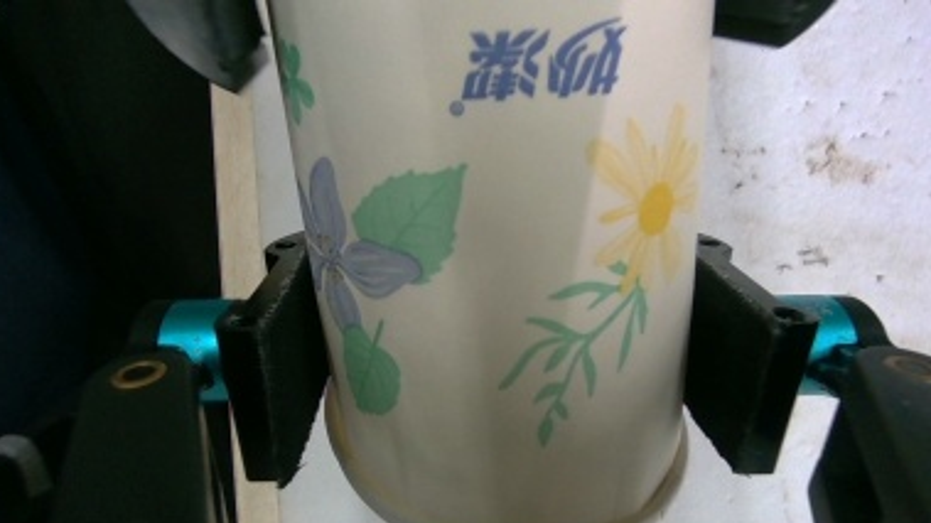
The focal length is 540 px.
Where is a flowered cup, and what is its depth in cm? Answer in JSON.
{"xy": [494, 119], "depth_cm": 4.7}
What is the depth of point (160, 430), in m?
0.048
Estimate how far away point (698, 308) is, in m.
0.077
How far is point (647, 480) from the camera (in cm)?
6.6
